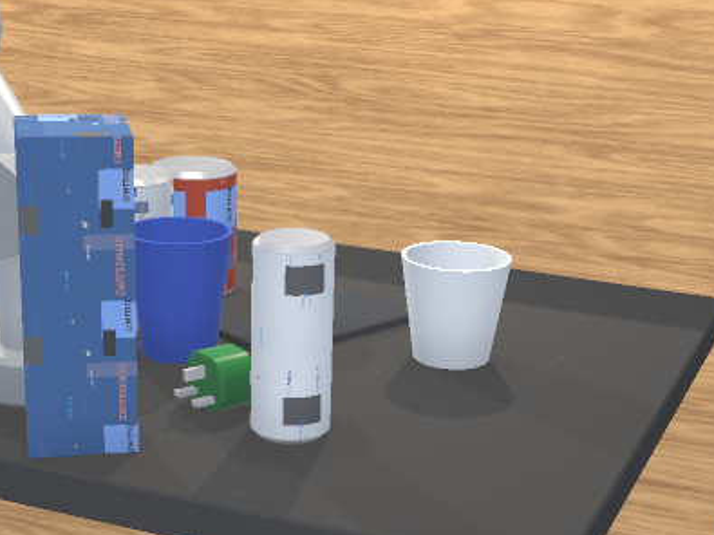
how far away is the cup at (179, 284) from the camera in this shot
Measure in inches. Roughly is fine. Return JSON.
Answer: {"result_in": 42}
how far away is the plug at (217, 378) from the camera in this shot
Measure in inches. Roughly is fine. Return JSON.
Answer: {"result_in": 39}
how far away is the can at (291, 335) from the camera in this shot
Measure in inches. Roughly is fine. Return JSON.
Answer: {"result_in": 37}
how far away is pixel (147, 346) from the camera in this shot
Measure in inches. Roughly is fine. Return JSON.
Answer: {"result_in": 44}
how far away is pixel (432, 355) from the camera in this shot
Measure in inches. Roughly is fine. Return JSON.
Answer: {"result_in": 44}
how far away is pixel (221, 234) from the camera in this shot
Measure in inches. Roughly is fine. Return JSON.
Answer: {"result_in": 44}
